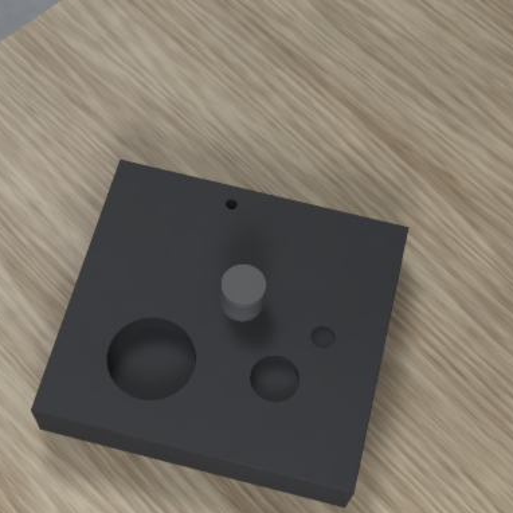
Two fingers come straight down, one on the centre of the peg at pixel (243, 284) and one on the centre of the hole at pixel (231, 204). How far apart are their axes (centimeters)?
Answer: 5.8
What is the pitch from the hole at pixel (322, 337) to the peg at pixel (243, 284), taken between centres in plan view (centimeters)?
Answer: 4.5
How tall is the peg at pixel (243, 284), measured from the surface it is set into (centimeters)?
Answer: 2.0
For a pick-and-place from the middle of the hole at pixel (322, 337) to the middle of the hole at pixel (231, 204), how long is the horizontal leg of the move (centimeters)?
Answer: 9.0
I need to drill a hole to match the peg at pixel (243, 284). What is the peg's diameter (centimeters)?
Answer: 2.2
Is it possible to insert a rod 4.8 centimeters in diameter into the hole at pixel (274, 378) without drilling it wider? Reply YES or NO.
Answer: NO.
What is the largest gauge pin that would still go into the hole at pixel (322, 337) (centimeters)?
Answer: 1.2
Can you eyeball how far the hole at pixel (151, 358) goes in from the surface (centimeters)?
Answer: 1.3
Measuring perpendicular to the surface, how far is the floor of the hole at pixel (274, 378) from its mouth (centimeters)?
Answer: 0.7
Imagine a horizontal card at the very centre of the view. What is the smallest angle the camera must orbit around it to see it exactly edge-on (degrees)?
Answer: 62
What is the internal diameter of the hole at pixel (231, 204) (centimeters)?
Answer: 0.6
